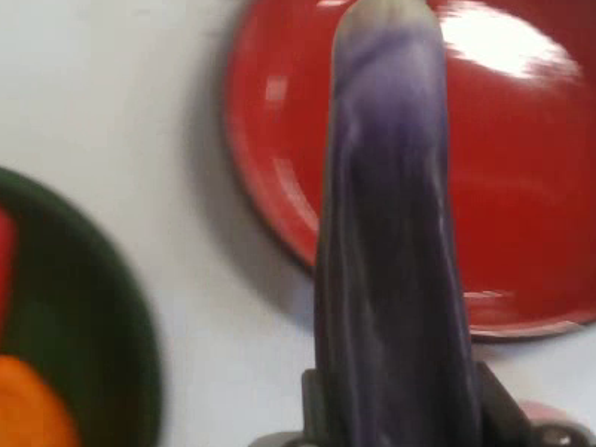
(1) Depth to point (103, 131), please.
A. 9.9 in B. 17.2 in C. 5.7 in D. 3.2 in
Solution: B
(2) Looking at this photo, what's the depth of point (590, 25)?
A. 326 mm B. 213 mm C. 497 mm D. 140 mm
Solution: C
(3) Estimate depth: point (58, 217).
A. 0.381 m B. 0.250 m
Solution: A
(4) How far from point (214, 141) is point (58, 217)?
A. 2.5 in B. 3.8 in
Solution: B
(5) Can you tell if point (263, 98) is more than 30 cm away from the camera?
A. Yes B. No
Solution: A
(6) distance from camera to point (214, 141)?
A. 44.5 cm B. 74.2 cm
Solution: A
